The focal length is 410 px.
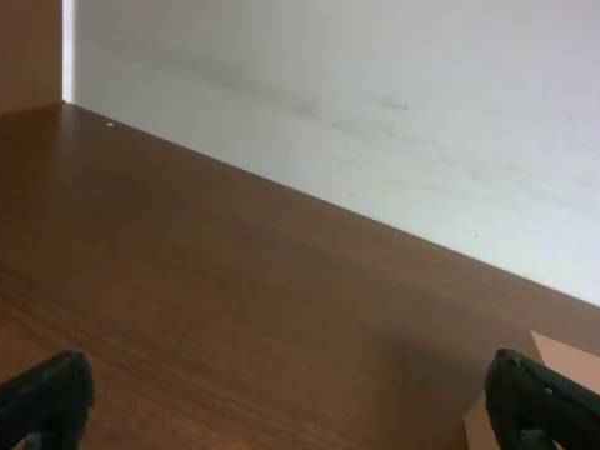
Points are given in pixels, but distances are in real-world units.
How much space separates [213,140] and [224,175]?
0.075 meters

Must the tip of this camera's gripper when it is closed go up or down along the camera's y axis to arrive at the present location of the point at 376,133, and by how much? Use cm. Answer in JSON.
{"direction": "up", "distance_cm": 16.4}

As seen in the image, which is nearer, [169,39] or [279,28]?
[279,28]

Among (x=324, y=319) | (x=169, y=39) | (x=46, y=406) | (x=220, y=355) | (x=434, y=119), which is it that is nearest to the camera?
(x=46, y=406)

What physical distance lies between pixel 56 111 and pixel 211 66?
0.264 m

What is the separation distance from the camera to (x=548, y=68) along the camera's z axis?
49.5cm

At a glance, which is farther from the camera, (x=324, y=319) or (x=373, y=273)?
(x=373, y=273)

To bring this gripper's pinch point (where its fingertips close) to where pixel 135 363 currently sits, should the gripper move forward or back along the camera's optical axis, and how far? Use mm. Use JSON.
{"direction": "forward", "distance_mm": 193}

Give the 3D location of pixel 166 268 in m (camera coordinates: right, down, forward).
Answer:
(-0.128, 0.041, 0.387)

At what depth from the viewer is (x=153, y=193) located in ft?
1.645

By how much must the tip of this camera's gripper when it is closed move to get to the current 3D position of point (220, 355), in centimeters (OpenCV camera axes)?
(-6.0, 6.8, 22.2)

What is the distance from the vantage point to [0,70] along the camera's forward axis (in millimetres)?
554

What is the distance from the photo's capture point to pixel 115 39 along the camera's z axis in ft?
2.024

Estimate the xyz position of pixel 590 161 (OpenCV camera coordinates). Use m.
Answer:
(0.375, -0.081, 0.524)

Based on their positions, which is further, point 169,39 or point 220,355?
point 169,39

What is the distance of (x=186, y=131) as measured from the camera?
64.7cm

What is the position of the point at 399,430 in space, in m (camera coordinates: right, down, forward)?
(0.075, 0.155, 0.304)

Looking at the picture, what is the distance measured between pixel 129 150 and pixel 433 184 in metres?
0.443

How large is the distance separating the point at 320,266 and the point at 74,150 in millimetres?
368

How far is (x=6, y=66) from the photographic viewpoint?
56.0 cm

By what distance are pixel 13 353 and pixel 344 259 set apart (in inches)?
13.43

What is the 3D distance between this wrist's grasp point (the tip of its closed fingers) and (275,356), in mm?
249

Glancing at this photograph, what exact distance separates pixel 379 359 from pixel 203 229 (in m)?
0.237

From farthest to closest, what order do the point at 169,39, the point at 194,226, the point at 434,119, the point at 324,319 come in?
the point at 169,39, the point at 434,119, the point at 194,226, the point at 324,319

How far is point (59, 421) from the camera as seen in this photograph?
82 millimetres

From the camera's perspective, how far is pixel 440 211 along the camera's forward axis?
1.962 feet

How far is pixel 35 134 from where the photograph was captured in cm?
54.7
